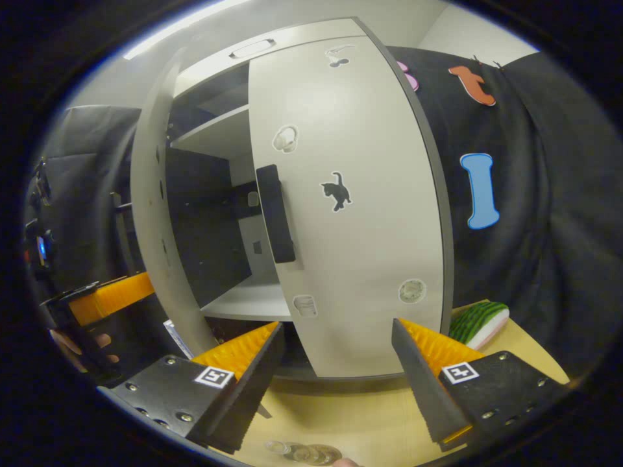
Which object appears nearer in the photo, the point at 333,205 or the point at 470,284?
the point at 333,205

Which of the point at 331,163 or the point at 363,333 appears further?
the point at 363,333

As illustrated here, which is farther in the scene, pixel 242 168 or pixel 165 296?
pixel 242 168

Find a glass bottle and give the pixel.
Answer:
(317, 454)

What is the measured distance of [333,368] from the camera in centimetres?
34.2

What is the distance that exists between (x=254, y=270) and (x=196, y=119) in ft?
1.894

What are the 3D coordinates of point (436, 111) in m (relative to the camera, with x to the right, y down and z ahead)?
(0.406, -0.483, 0.492)

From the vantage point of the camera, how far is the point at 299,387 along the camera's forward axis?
1.535ft

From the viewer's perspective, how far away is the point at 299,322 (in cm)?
32.8

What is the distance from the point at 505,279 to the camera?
522mm

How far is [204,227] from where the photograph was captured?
487mm

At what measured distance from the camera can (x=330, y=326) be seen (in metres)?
0.316

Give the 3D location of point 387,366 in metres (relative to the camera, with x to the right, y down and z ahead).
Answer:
(0.143, 0.305, 0.314)

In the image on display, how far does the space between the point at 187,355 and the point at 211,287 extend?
0.688ft

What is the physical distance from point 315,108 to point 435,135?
19.64 inches

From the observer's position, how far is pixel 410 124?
0.228 meters

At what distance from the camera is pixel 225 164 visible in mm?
613

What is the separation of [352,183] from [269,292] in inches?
13.37
